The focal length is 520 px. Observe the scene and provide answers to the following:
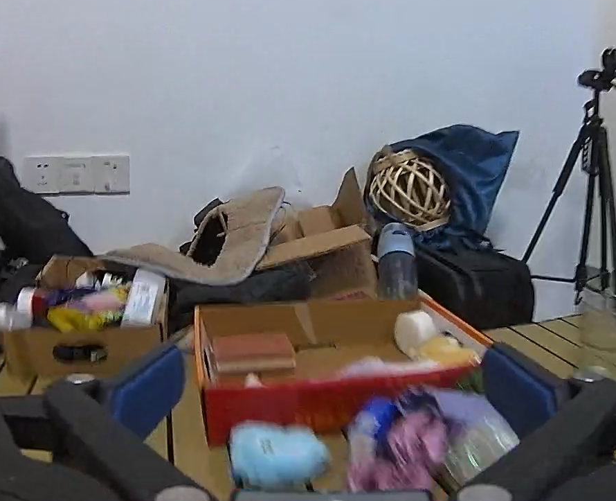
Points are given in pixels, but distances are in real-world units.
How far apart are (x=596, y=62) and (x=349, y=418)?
1.631m

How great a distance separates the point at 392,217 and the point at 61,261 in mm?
725

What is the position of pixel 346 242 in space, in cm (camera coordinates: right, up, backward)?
(6.2, 1.3, -82.9)

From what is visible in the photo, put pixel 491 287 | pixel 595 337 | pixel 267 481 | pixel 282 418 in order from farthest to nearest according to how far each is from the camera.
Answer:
1. pixel 491 287
2. pixel 595 337
3. pixel 282 418
4. pixel 267 481

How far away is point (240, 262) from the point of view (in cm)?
81.7

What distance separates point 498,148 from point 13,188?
107.2cm

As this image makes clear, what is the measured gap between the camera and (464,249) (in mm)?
1131

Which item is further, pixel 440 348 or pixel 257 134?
pixel 257 134

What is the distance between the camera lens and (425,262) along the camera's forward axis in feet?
2.993

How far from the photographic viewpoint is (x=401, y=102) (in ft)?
4.201

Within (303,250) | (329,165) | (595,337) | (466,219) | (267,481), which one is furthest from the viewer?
(329,165)

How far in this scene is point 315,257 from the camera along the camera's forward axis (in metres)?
0.903

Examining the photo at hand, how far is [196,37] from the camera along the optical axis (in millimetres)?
1119

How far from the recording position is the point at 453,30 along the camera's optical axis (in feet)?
4.182

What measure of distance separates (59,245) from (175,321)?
1.136 ft

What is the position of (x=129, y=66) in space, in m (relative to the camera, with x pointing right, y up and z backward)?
(-0.420, 0.421, -1.094)

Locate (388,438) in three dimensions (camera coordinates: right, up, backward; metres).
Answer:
(0.070, -0.169, -0.436)

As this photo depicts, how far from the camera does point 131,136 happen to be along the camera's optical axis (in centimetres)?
113.3

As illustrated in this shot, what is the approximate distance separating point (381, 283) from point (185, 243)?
45.7 cm

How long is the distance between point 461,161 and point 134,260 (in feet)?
2.489

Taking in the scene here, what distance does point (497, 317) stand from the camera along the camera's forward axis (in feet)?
3.327

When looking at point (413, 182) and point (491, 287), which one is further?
point (413, 182)

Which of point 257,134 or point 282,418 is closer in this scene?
point 282,418
